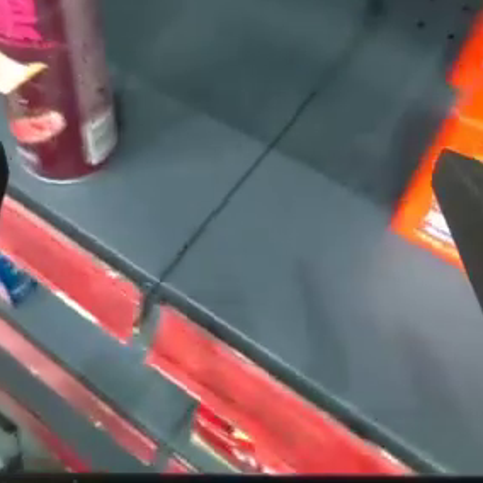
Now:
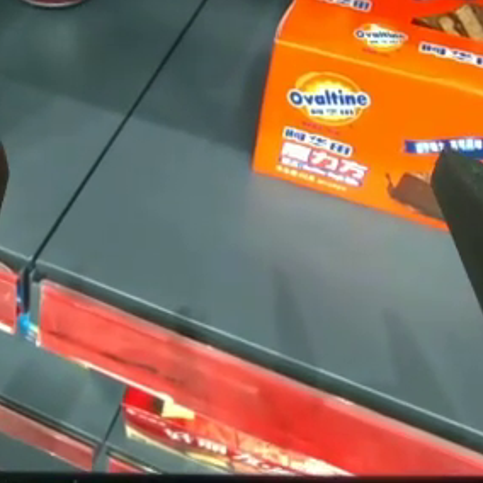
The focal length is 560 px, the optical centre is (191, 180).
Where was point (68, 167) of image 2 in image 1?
[204, 192]
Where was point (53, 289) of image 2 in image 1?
[172, 315]
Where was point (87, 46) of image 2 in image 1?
[237, 67]
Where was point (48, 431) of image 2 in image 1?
[117, 416]
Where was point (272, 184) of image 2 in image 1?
[411, 250]
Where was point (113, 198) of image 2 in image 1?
[244, 232]
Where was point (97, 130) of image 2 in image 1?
[237, 157]
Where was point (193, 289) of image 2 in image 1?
[313, 347]
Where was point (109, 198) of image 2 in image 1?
[241, 232]
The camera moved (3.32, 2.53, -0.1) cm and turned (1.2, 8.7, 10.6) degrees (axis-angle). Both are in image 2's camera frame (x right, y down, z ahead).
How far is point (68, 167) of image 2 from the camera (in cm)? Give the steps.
Match in image 1: (204, 192)
Lens distortion: small
Without the rotation = (204, 192) rotated by (-1.2, -8.7, -10.6) degrees = (122, 209)
Parallax in x = 122 − 68 = 54 px
Pixels from centre = 122 − 191 = -69 px
Depth = (focal length × move right − pixels from centre × move ahead) ÷ parallax = (560 × 3.32 − (-69) × (-0.1)) ÷ 54 = (1859.2 − 6.9) ÷ 54 = 1852.3 ÷ 54 = 34.3 cm
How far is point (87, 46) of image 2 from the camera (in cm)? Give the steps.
Match in image 1: (237, 67)
Lens distortion: small
Without the rotation = (237, 67) rotated by (-1.2, -8.7, -10.6) degrees = (132, 80)
Parallax in x = 132 − 87 = 45 px
Pixels from centre = 132 − 191 = -59 px
Depth = (focal length × move right − pixels from centre × move ahead) ÷ parallax = (560 × 3.32 − (-59) × (-0.1)) ÷ 45 = (1859.2 − 5.9) ÷ 45 = 1853.3 ÷ 45 = 41.2 cm
